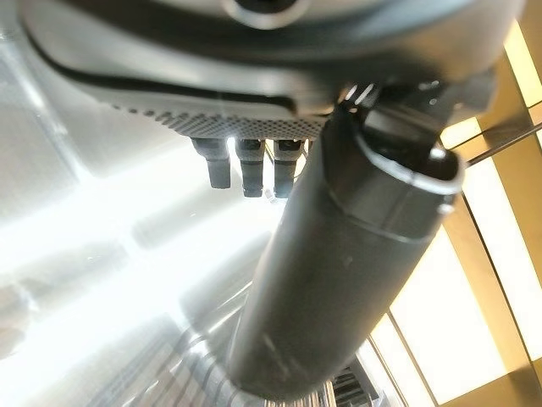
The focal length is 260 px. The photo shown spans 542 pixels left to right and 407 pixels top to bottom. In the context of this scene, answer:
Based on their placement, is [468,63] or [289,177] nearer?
[468,63]

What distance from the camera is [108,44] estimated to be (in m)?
0.04

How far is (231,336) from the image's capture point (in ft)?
1.48

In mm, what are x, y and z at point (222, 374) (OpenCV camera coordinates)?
(-105, 276, 449)

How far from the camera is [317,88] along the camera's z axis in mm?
52

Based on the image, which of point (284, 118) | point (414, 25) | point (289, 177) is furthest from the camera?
point (289, 177)

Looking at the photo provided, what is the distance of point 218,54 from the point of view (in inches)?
1.70

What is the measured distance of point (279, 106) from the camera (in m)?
0.06

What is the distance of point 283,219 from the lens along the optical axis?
6.2 cm

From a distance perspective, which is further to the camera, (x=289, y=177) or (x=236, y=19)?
(x=289, y=177)

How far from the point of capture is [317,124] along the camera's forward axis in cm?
6.9

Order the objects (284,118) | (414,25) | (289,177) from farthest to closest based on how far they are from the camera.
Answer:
(289,177) → (284,118) → (414,25)

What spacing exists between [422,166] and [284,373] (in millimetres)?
56

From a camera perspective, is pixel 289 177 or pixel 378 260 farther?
pixel 289 177

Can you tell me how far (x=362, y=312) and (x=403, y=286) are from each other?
12 millimetres

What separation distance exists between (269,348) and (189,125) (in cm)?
6.2

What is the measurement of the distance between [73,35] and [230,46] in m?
0.03

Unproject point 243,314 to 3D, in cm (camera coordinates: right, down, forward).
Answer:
(-1.1, 2.8, 7.2)

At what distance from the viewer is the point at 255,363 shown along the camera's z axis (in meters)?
0.06

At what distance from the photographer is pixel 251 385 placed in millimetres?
66

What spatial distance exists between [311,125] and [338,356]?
5.8 cm

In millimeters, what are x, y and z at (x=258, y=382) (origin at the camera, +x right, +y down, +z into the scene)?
(-6, 42, 65)

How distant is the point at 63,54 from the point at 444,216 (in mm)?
77
